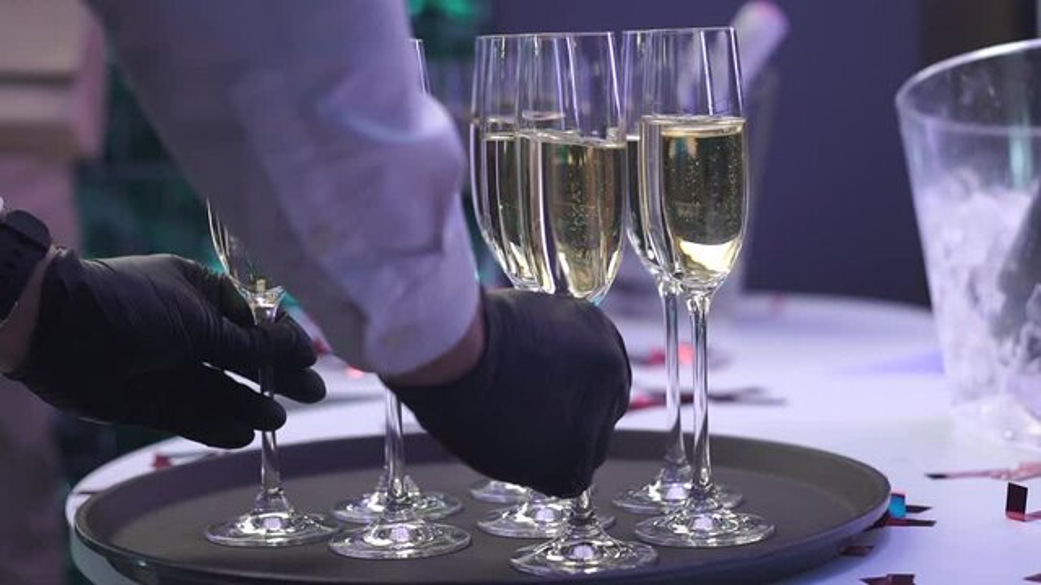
**Question:** Need depth of the black latex glove at (x=160, y=348) from the camera.
**Answer:** 1.24 meters.

**Question:** How much length does the glass stem at (x=267, y=437) have?
**Answer:** 0.10 meters.

**Question:** How big is the glass of champagne at (x=574, y=228) along its longest side?
**Answer:** 0.24 meters.

